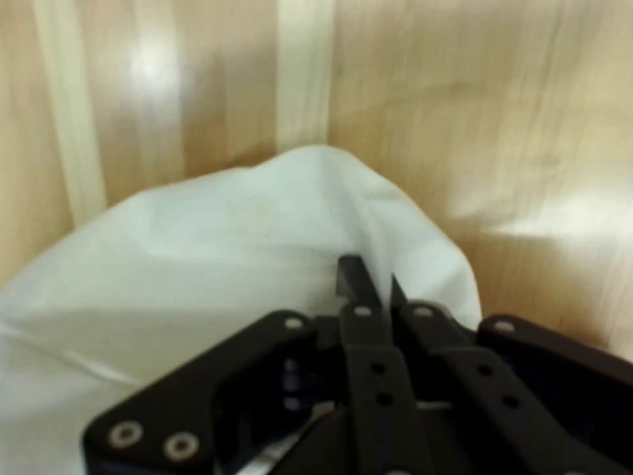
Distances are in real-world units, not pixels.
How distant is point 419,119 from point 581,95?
6.7 cm

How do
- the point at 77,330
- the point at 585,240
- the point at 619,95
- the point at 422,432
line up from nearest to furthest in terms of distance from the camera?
the point at 422,432, the point at 77,330, the point at 619,95, the point at 585,240

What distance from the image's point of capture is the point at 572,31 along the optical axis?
8.12 inches

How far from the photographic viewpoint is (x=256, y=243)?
0.617 feet

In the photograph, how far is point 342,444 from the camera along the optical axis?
8.4 cm

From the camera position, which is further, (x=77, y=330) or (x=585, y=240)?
(x=585, y=240)

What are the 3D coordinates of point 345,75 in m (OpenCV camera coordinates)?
(0.014, -0.076, 0.230)

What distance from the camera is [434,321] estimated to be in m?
0.126

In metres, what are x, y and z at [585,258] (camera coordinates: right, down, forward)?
(0.130, 0.010, 0.245)

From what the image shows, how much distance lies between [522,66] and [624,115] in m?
0.047

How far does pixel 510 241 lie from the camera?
24.9cm

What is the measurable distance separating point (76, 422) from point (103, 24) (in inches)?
7.56

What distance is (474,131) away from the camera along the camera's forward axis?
23.0 centimetres

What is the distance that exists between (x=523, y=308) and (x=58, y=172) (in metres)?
0.277

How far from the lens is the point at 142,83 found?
25.0 cm

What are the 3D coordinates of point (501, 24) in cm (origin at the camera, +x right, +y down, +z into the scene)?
(7.7, -8.9, 21.0)

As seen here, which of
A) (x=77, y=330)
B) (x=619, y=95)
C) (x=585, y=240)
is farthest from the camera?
(x=585, y=240)

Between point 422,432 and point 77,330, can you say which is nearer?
point 422,432

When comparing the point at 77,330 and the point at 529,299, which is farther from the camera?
the point at 529,299

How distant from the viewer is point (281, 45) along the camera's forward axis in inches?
9.04

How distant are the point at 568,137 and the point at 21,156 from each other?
0.298m

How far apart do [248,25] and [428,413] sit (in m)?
0.197

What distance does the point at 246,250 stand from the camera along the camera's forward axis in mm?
189
